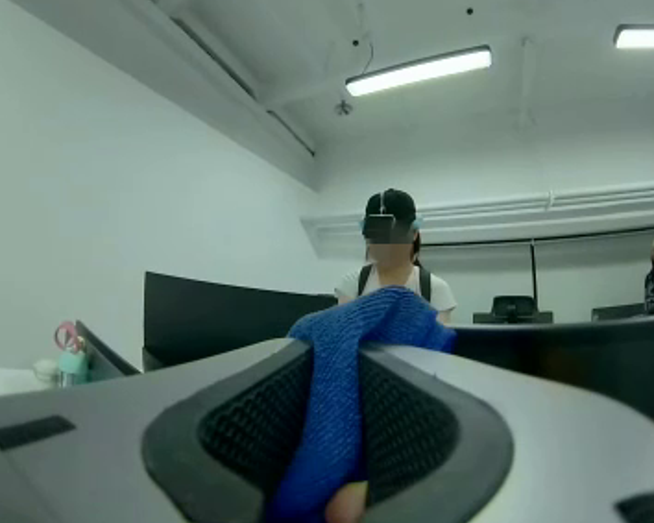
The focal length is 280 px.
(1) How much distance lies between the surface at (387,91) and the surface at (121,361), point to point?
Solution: 3.1 m
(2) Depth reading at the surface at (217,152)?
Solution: 2.3 m
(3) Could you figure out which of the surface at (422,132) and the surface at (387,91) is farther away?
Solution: the surface at (422,132)
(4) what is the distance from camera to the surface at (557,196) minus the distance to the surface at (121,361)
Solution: 1.5 m
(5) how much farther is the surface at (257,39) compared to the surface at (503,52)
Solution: 0.3 m
